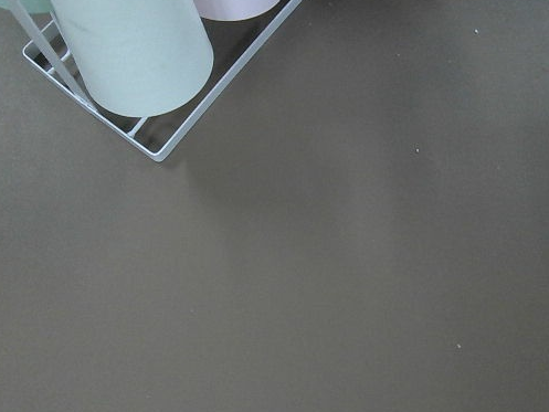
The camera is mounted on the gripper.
The camera sees the spot at (175, 286) at a depth of 36 cm.
The distance between the lens and the spot at (529, 75) is 40 cm.
The spot at (236, 272) is at a depth of 36 cm.
Judging by eye, the spot at (454, 166) is 38 cm from the camera.
When the spot at (255, 93) and the spot at (267, 392) are compared by camera distance, the farther is the spot at (255, 93).
The distance from the camera to the spot at (132, 146) is 38 cm.
